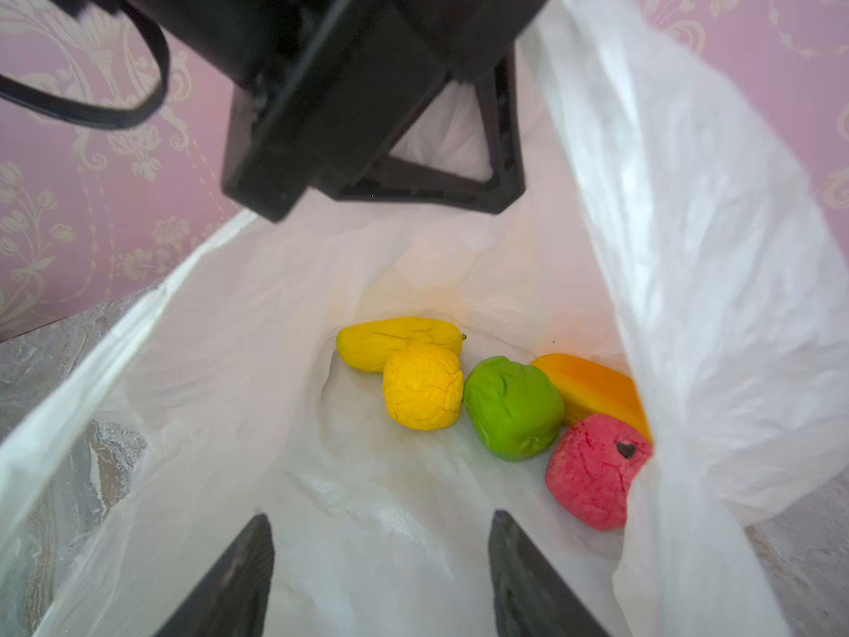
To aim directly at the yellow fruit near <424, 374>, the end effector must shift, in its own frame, down.
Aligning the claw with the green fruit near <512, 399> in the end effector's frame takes 103 mm right and 87 mm down.
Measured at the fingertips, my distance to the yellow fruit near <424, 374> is 204 mm.
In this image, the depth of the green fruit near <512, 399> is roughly 278 mm.
